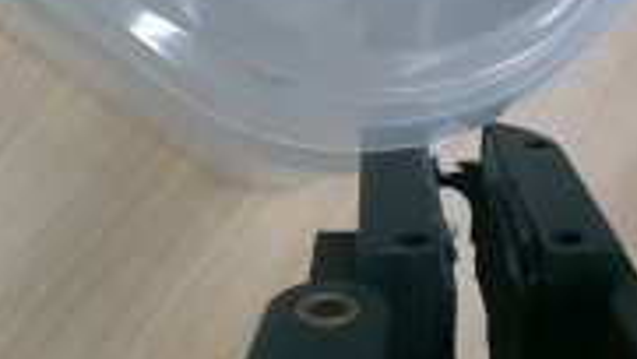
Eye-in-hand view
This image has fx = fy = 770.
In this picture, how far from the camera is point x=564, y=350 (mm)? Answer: Point x=564, y=350 sits 83 mm from the camera.
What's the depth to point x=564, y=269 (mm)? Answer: The camera is separated from point x=564, y=269 by 81 mm.
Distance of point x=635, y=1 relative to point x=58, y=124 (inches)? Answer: Between point x=58, y=124 and point x=635, y=1, the distance is 7.1 in.
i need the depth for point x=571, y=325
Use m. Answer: The distance between the lens and point x=571, y=325 is 0.082 m.
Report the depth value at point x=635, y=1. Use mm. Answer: Along the camera's viewing axis, point x=635, y=1 is 241 mm out.
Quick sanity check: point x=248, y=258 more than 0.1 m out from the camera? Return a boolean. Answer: True
